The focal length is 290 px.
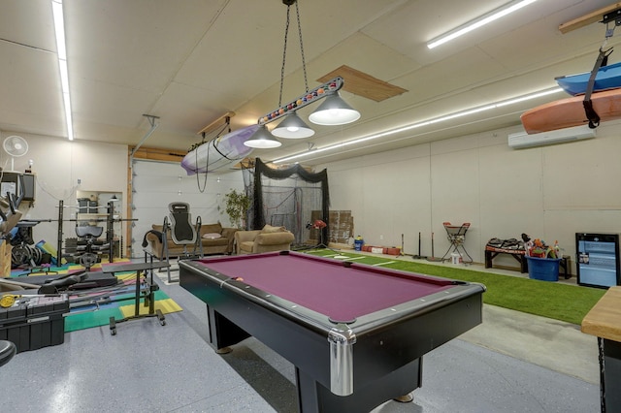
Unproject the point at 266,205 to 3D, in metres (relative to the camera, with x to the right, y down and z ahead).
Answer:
(-1.29, -0.04, 8.38)

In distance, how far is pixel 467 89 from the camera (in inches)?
169

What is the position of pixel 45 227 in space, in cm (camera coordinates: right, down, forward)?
(-625, 49, 674)

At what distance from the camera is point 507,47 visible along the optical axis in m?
3.17

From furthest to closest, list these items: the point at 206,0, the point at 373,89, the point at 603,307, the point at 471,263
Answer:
the point at 471,263 > the point at 373,89 > the point at 206,0 > the point at 603,307

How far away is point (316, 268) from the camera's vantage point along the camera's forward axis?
8.43 feet

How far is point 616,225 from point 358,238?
5.66 m

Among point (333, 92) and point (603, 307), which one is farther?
point (333, 92)

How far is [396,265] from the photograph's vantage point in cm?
634

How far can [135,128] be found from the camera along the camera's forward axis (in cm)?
621

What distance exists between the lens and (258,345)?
261 cm

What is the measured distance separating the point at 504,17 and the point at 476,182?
4.70 m

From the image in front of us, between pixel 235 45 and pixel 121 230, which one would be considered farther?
pixel 121 230

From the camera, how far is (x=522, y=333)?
9.36 ft

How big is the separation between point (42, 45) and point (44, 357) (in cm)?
316

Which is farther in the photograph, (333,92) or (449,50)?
(449,50)

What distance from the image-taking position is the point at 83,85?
410 cm

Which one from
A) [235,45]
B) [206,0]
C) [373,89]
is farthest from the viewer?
[373,89]

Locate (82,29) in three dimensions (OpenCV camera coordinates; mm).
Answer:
(-2237, -1741, 2814)

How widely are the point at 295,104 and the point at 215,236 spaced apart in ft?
18.1

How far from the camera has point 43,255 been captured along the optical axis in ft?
19.5

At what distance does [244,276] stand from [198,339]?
1098mm

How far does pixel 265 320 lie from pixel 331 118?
77.4 inches
